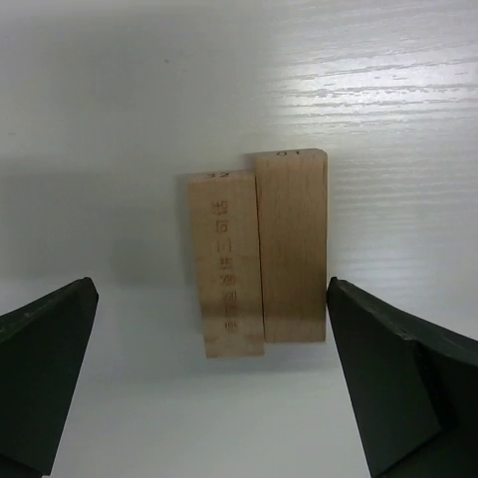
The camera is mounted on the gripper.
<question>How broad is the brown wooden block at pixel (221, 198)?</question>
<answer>24 mm</answer>
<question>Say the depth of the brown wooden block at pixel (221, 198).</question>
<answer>139 mm</answer>
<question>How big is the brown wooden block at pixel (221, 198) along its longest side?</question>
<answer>75 mm</answer>
